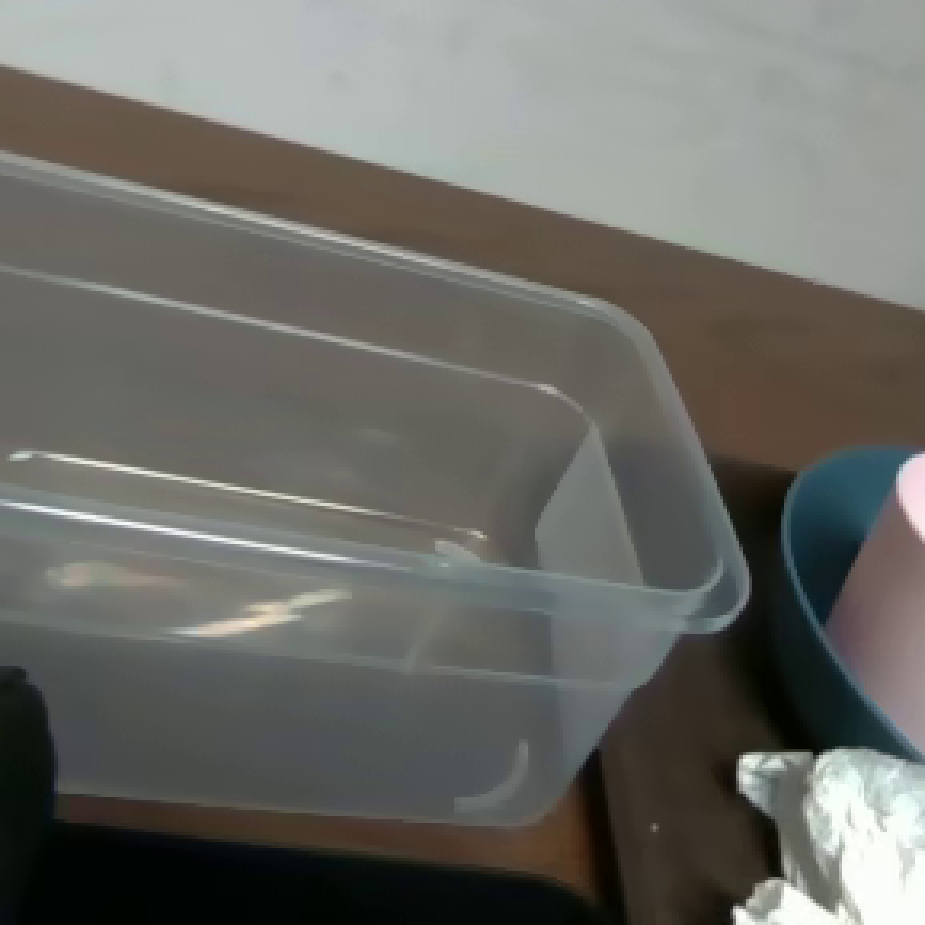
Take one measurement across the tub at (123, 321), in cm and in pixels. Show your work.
Physical size ≈ 15.0 cm
Edges: (73, 791), (126, 185)
Apparent size = √((126 − 73)² + (791 − 185)²) = 608 px
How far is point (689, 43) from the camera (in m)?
0.58
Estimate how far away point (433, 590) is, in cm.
20.6
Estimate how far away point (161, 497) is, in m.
0.33
